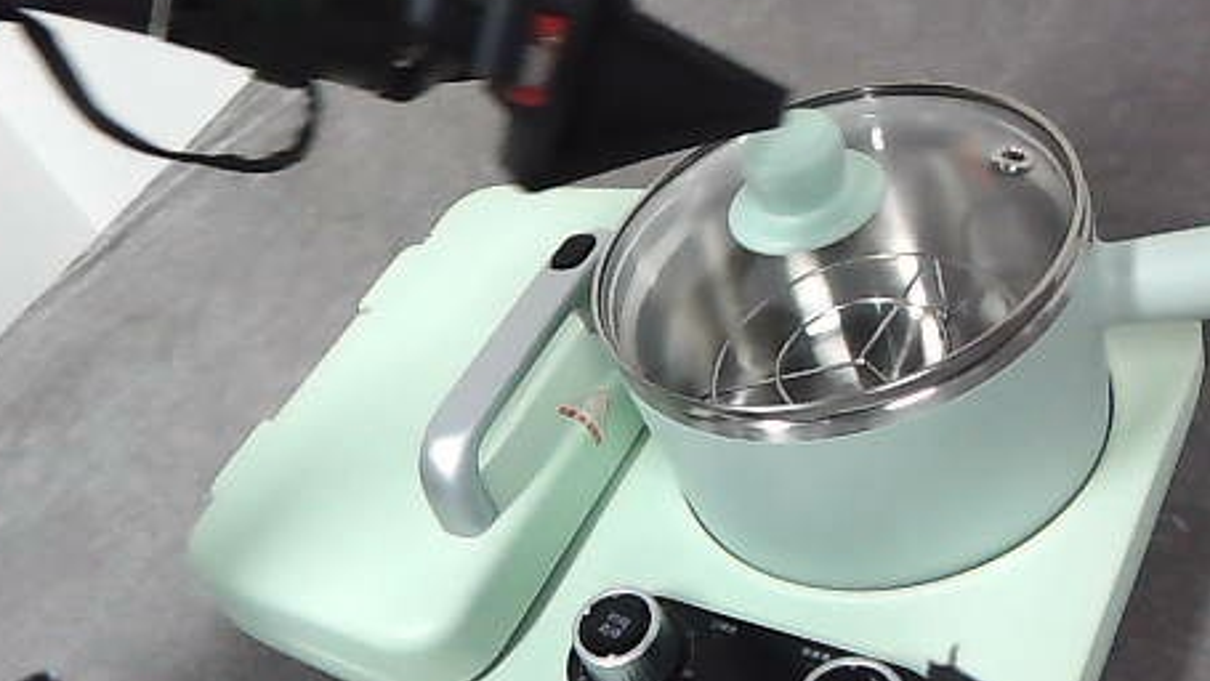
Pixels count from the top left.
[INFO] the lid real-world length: 6.0 in
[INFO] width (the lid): 3.7 in
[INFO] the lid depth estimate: 15.1 in
